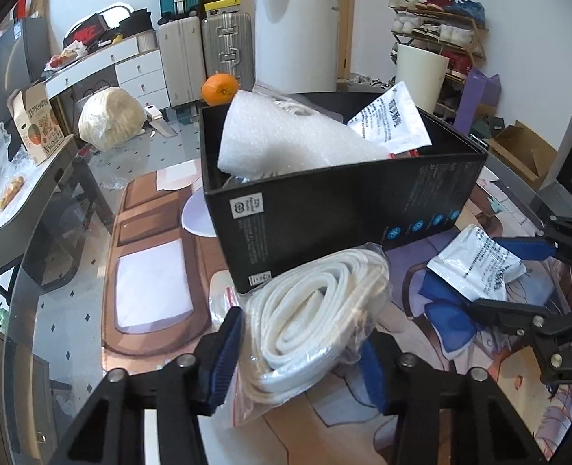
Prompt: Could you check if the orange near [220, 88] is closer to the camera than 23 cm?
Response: no

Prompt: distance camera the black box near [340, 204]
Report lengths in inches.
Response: 4.5 in

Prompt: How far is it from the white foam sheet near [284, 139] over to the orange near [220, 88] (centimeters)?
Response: 32.9 cm

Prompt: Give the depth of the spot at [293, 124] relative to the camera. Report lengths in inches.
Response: 4.2 in

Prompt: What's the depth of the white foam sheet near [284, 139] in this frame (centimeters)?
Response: 10.1 cm

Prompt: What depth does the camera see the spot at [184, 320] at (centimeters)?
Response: 13.0 cm

